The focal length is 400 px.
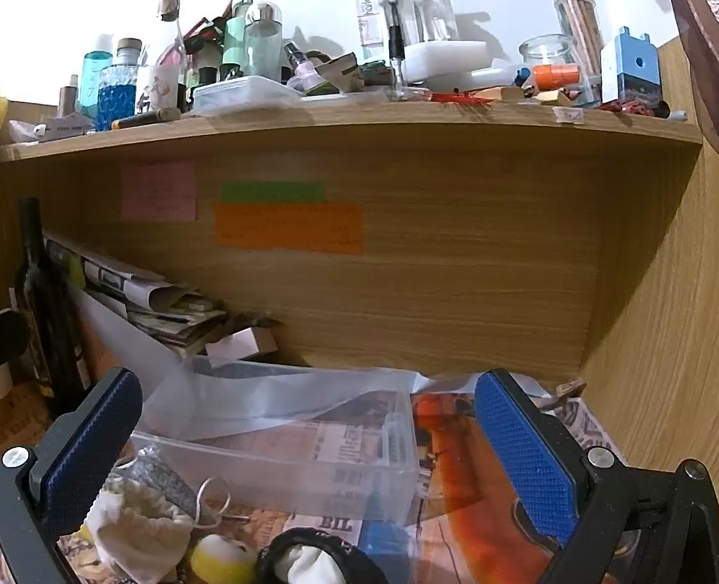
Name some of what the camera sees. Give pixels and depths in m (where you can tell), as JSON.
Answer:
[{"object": "white drawstring pouch", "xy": [142, 530], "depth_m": 0.206}, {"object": "yellow sponge ball", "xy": [222, 559], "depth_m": 0.212}, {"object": "black-and-white pouch", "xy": [344, 581], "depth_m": 0.187}, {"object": "clear plastic box", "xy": [292, 453]}]

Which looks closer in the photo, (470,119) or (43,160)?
(470,119)

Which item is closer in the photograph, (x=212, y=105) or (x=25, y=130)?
(x=212, y=105)

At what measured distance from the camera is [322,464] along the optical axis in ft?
0.947

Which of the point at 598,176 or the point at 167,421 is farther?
the point at 598,176

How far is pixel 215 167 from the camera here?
0.497 meters

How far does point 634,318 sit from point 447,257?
240 mm

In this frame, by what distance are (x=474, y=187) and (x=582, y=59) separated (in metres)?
0.207

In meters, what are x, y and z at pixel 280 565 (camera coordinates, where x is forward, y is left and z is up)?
(0.211, 0.045, -0.181)

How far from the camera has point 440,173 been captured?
45.5 centimetres

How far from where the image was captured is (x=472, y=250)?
0.473 metres

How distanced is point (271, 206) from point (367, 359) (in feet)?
0.790

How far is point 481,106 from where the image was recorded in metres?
0.236

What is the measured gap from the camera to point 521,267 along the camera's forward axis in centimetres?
46.7

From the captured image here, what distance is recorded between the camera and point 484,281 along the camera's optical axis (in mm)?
481

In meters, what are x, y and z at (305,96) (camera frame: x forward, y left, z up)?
(0.263, 0.037, 0.143)

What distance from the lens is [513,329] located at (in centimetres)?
48.9

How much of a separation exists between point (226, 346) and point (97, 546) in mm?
314
